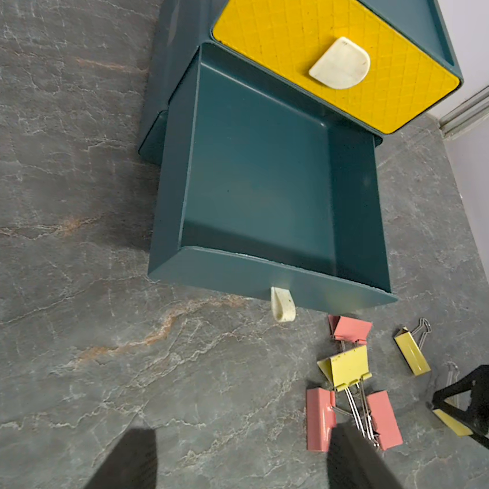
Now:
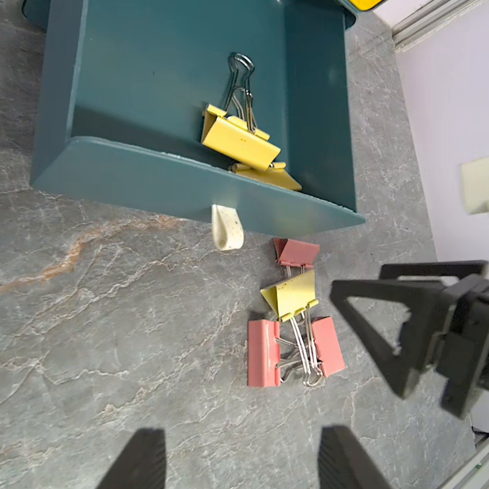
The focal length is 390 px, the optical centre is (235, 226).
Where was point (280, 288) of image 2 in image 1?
[334, 360]
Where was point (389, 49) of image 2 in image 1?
[437, 140]
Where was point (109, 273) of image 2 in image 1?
[192, 341]
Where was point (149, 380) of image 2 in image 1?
[222, 433]
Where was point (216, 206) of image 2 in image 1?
[274, 288]
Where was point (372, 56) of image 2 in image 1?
[419, 148]
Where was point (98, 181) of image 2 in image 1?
[192, 273]
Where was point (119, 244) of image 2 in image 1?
[200, 318]
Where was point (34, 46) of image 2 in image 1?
[144, 175]
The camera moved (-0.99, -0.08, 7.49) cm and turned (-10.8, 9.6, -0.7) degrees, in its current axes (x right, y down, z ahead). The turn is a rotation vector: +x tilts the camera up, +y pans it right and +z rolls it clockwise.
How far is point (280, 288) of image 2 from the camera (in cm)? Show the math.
Match in image 1: (334, 360)
Lens distortion: small, but non-square pixels can throw off triangulation
Estimated depth ≈ 35.0 cm
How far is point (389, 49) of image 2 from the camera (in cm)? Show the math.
Match in image 1: (437, 140)
Lens distortion: small, but non-square pixels can throw off triangulation
Estimated depth ≈ 72.7 cm
